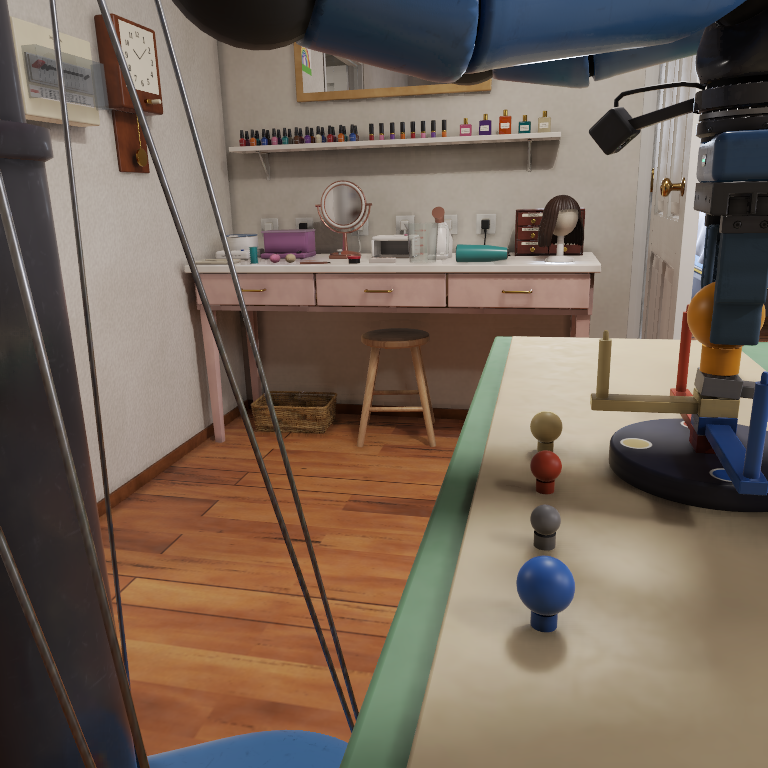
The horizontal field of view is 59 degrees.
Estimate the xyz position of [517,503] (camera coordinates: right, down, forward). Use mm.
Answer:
(92, 83, 465)

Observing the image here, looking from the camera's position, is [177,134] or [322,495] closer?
[322,495]

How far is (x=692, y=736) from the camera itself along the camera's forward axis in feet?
0.86

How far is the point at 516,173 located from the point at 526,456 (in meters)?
2.50

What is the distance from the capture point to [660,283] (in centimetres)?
236.8

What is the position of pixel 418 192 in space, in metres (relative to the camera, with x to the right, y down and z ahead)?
(0.150, -0.833, 2.932)

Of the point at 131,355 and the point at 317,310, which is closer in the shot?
the point at 131,355

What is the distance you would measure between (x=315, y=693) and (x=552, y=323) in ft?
6.51

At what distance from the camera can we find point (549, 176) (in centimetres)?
279.4

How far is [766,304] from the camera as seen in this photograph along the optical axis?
4.66m

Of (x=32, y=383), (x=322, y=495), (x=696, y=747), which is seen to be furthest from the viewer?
(x=322, y=495)

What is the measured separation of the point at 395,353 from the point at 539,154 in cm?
106.3

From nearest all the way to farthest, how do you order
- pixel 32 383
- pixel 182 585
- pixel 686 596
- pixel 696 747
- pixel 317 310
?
pixel 696 747 → pixel 686 596 → pixel 32 383 → pixel 182 585 → pixel 317 310

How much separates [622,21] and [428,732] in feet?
1.22

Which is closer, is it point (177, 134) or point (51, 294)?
point (51, 294)

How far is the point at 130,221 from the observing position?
2392 millimetres

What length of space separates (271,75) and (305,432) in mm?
1573

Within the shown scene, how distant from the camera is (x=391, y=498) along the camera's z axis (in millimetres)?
2351

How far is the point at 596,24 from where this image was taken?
0.37 metres

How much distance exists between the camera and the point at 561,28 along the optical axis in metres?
0.36

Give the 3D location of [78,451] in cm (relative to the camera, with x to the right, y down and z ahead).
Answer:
(-29.7, 6.6, 65.5)

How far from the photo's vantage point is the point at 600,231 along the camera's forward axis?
2.81 metres

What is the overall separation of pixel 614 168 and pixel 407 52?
2.65 m
